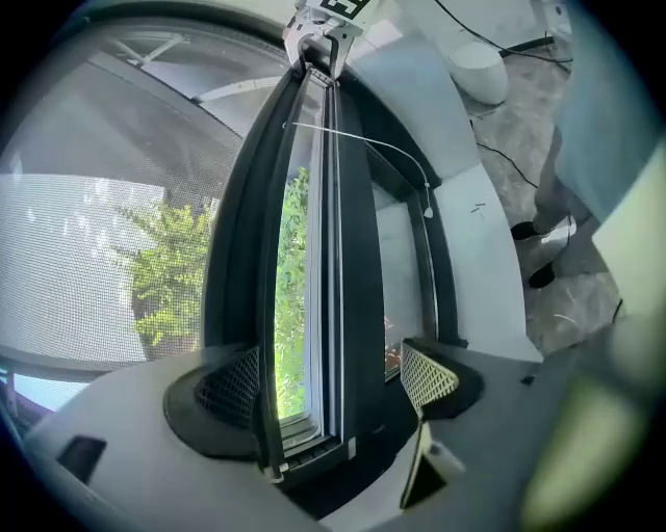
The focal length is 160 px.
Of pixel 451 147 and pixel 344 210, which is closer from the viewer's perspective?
pixel 344 210

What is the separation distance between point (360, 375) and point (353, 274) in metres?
0.109

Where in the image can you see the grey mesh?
(94, 207)

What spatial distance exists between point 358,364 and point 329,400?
0.047 metres

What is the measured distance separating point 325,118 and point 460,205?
0.713 m

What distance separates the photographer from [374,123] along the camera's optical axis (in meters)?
0.405

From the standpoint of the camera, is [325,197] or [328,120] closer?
[325,197]

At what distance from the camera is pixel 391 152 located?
20.32 inches

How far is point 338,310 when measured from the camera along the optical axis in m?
0.144

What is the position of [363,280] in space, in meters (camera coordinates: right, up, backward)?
(0.033, -0.017, -0.177)

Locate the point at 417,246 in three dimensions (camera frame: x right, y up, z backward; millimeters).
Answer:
(362, 79, -641)

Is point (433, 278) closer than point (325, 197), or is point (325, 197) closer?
point (325, 197)

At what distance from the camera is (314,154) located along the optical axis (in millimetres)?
196

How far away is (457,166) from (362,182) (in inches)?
29.50

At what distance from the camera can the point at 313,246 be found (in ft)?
0.541

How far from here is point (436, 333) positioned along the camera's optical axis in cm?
55.5

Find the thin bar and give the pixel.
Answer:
(270, 416)

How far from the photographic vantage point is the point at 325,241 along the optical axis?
16.3cm

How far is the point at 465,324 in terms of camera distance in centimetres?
52.2
